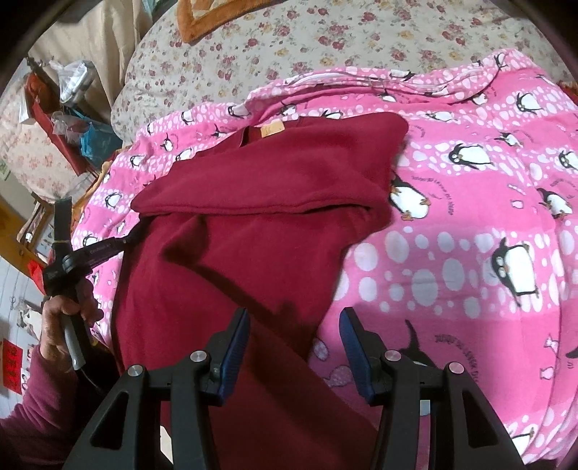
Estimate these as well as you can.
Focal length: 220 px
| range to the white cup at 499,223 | No white cup in view. |
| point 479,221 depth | 126 mm. |
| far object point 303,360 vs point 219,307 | Point 219,307. |
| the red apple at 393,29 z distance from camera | No red apple in this image. |
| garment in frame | Yes. |
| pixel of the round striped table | No round striped table in view. |
